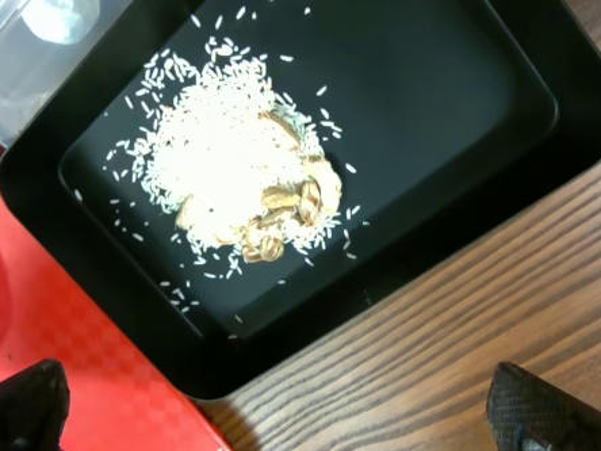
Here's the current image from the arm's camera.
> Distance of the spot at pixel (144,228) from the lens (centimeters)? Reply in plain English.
In camera coordinates, the spot at pixel (144,228) has a depth of 27.4 cm.
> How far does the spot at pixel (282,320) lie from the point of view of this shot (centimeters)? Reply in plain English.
The depth of the spot at pixel (282,320) is 28.0 cm.
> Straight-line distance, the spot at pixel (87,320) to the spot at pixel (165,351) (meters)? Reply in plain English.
As the crow flies, the spot at pixel (87,320) to the spot at pixel (165,351) is 0.077 m.
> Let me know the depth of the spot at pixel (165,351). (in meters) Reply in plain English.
From where the picture was taken, the spot at pixel (165,351) is about 0.268 m away.
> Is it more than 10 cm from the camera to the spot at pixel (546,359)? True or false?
True
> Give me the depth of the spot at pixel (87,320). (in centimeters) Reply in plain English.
The spot at pixel (87,320) sits 30.4 cm from the camera.
